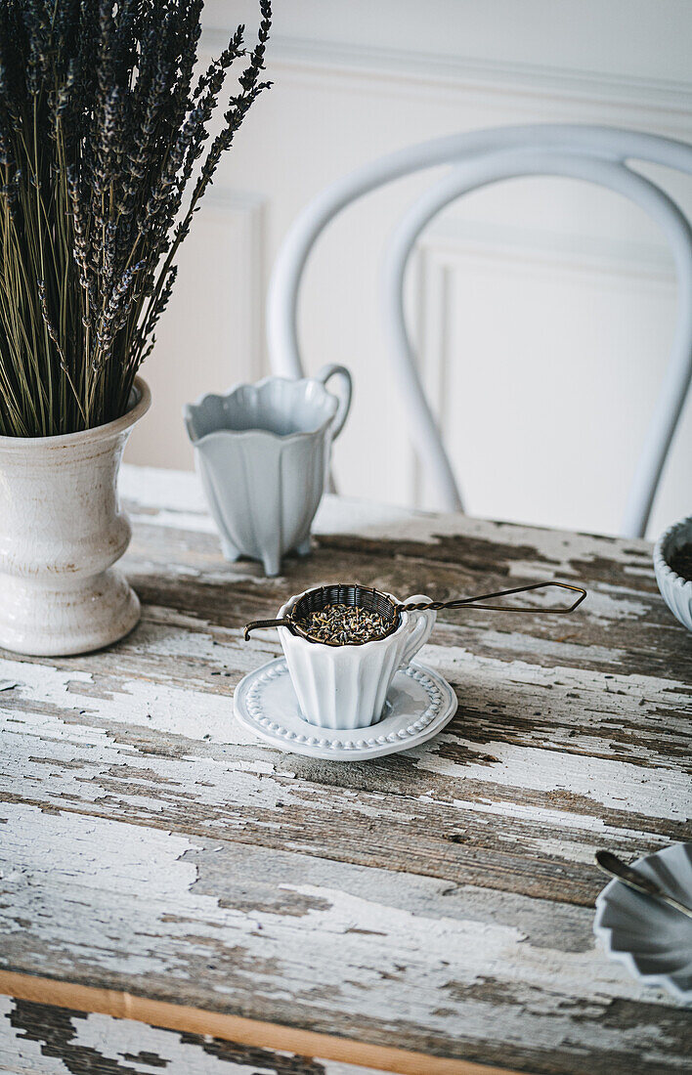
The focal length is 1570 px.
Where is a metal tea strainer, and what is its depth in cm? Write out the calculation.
Position in the image: (396, 608)
Endpoints: (247, 623), (585, 594)
Size in the image = √((585 − 247)² + (623 − 594)²) = 339 px
Actual size ≈ 20.6 cm
Depth = focal length × actual size ÷ size in the image = 1570 × 20.6 ÷ 339 = 95.4 cm
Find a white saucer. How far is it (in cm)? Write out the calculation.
Position in the image: (375, 741)
Endpoints: (236, 712), (453, 715)
Size in the image = √((453 − 236)² + (715 − 712)²) = 217 px
Actual size ≈ 13.1 cm
Depth = focal length × actual size ÷ size in the image = 1570 × 13.1 ÷ 217 = 94.8 cm
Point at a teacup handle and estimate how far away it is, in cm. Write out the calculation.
Position in the image: (341, 395)
Endpoints: (333, 363), (335, 439)
Size in the image = √((335 − 333)² + (439 − 363)²) = 76 px
Actual size ≈ 5.7 cm
Depth = focal length × actual size ÷ size in the image = 1570 × 5.7 ÷ 76 = 117.8 cm
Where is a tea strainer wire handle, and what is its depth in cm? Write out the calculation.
Position in the image: (497, 594)
Endpoints: (397, 608), (585, 594)
Size in the image = √((585 − 397)² + (608 − 594)²) = 189 px
Actual size ≈ 11.3 cm
Depth = focal length × actual size ÷ size in the image = 1570 × 11.3 ÷ 189 = 93.9 cm
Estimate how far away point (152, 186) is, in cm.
93.0
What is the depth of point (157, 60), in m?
0.886
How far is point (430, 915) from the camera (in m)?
0.824
